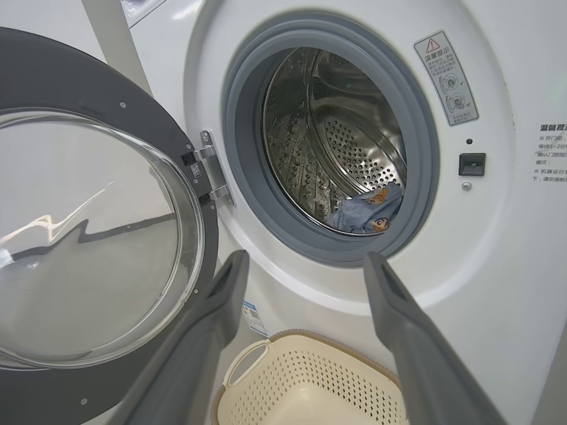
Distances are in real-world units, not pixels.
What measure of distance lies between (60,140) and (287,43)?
12.20 inches

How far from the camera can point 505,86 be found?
8.23 inches

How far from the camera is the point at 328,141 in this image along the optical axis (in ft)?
2.299

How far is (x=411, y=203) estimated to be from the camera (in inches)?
12.42

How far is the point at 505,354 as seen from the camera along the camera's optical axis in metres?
0.309

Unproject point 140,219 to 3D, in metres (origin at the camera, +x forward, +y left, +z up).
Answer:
(0.460, 0.223, -0.010)

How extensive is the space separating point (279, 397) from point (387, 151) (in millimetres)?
549

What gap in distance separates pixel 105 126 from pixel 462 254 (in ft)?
1.551

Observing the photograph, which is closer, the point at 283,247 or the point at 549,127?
the point at 549,127

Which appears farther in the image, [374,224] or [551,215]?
[374,224]

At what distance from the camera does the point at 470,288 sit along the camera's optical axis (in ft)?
0.995

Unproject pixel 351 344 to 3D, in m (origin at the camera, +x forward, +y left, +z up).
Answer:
(0.473, -0.113, -0.218)

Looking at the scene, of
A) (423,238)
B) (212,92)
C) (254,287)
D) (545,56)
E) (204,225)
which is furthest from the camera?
(254,287)

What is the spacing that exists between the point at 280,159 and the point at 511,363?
486 mm

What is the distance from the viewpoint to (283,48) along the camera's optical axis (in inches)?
13.05

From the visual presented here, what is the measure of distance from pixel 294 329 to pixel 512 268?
1.337ft

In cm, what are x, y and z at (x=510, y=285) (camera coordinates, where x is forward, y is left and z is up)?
(27.4, -22.6, -7.4)

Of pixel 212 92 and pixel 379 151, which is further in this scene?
pixel 379 151

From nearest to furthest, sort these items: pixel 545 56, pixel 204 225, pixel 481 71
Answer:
1. pixel 545 56
2. pixel 481 71
3. pixel 204 225

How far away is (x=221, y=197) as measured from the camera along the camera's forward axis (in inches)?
21.32

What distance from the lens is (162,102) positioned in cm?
48.2

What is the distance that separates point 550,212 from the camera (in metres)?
0.225

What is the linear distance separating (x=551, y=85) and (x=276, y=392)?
60.3cm
